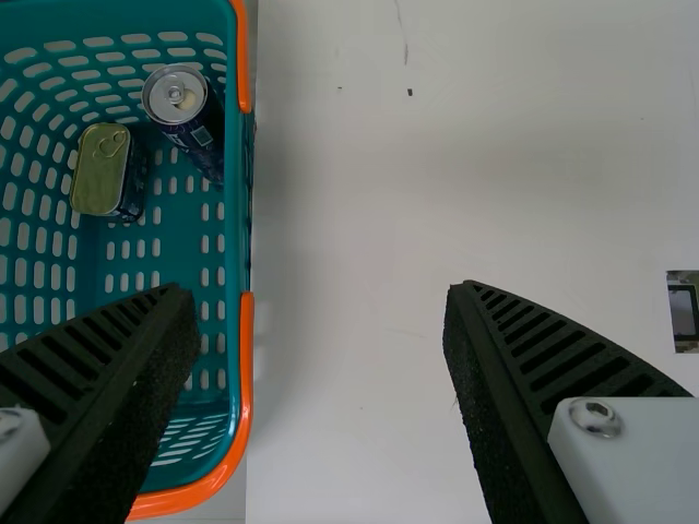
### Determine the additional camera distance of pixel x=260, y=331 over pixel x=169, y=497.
Pixel x=260, y=331 is 0.070m farther back.

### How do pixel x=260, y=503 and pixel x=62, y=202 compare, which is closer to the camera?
Pretty sure it's pixel x=260, y=503.

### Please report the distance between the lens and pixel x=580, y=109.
Around 0.341m.

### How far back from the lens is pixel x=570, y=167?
It's about 0.333m away.

